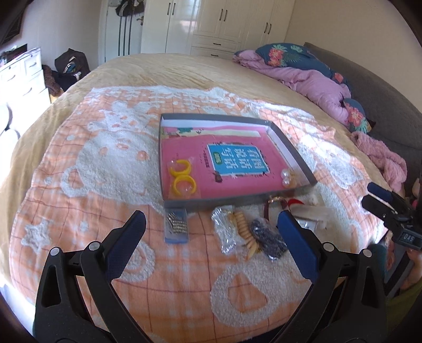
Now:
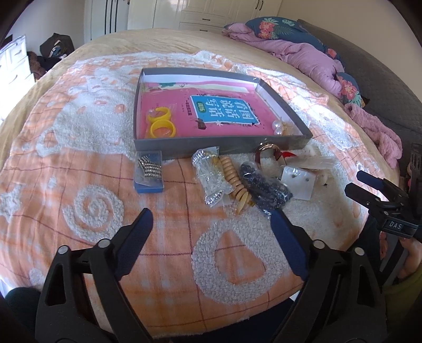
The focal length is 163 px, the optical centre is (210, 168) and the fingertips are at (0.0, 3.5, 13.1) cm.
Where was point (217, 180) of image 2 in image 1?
[232, 234]
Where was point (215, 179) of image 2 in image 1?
[230, 234]
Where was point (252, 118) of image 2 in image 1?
[263, 167]
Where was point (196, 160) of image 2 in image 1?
[215, 216]
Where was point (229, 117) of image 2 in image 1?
[242, 168]
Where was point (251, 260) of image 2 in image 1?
[256, 294]
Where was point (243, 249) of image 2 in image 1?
[250, 286]
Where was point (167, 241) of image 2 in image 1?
[191, 281]
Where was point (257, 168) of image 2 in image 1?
[265, 224]
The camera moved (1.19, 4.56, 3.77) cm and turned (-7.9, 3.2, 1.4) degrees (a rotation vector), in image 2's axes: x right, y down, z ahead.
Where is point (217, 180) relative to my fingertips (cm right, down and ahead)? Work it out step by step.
In image 1: (232, 234)
Lens distortion: too large to triangulate
Depth by eye ≈ 17.7 cm
Right of the camera = (x − centre x) × depth / focal length = (217 − 210) × 17.7 / 163 = 0.8 cm
Down from the camera = (y − centre y) × depth / focal length = (180 − 168) × 17.7 / 163 = 1.3 cm
Offset = (right, down, depth) − fingertips = (0.8, 1.3, 17.7) − (0.0, 3.5, 13.1) = (0.8, -2.2, 4.6) cm
If I closed now, would that point be between the fingertips? no
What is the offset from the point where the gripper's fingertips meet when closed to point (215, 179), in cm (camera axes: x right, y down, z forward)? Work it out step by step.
In image 1: (230, 234)
Lens distortion: too large to triangulate
Depth by eye ≈ 17.8 cm
Right of the camera = (x − centre x) × depth / focal length = (215 − 210) × 17.8 / 163 = 0.5 cm
Down from the camera = (y − centre y) × depth / focal length = (179 − 168) × 17.8 / 163 = 1.2 cm
Offset = (right, down, depth) − fingertips = (0.5, 1.2, 17.8) − (0.0, 3.5, 13.1) = (0.5, -2.3, 4.7) cm
If I closed now, would that point be between the fingertips? no
